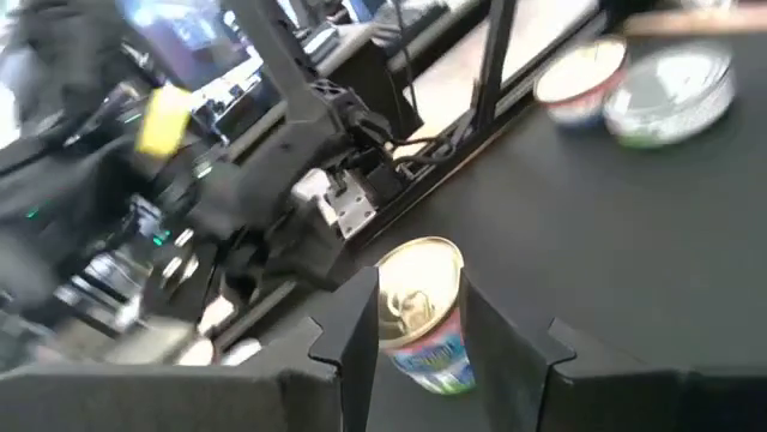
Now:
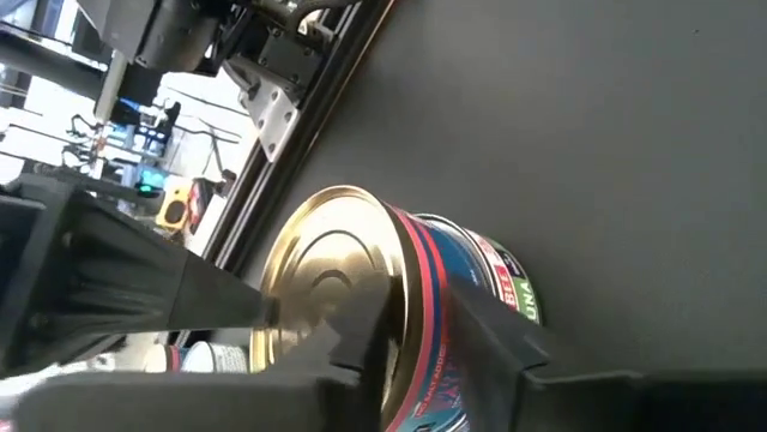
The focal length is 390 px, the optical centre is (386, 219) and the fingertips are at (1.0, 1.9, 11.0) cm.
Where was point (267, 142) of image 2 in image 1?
[345, 225]
